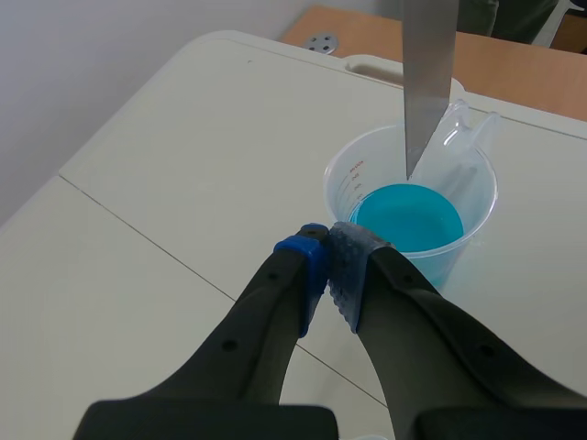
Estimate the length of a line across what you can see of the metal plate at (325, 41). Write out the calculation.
Real span ≈ 7.8 cm
Edge pixels: (304, 43), (337, 43)
Span in the image = 337 − 304 = 33 px
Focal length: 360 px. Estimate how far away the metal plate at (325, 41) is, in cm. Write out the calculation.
Distance from the camera = focal length × real span ÷ span in the image = 360 × 7.8 ÷ 33 = 85.1 cm
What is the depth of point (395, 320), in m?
0.078
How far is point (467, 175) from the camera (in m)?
0.227
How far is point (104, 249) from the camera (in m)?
0.343
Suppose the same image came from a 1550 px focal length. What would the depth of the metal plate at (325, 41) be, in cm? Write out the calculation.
Distance from the camera = focal length × real span ÷ span in the image = 1550 × 7.8 ÷ 33 = 366.4 cm
